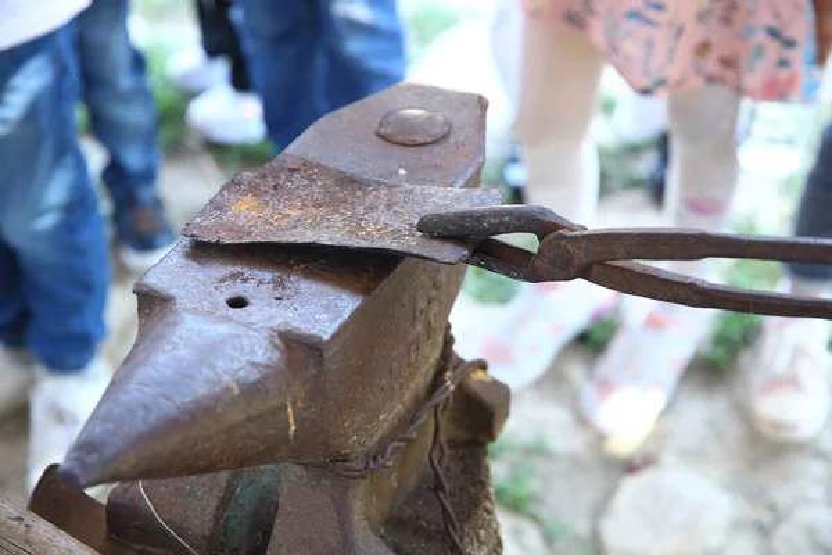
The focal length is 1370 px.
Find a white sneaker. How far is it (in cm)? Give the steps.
Location: (60, 412)
Edges: (27, 486), (96, 358)
Size in the image = √((96 - 27)² + (486 - 358)²) = 145 px
Actual size ≈ 13.1 cm
Distance from the camera = focal length · actual size / size in the image = 1370 · 13.1 / 145 = 123.8 cm
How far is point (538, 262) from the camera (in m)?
0.72
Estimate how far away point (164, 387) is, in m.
0.69
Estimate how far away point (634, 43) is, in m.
1.03
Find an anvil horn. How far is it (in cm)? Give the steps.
Location: (187, 404)
Edges: (63, 468), (284, 354)
Size in the image = √((284 - 63)² + (468 - 354)²) = 249 px
Actual size ≈ 12.6 cm
Distance from the camera = focal length · actual size / size in the image = 1370 · 12.6 / 249 = 69.3 cm
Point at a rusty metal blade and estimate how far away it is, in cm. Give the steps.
Location: (333, 212)
Edges: (205, 207), (497, 204)
Size in the image = √((497 - 205)² + (207 - 204)²) = 292 px
Actual size ≈ 16.0 cm
Distance from the camera = focal length · actual size / size in the image = 1370 · 16.0 / 292 = 75.1 cm
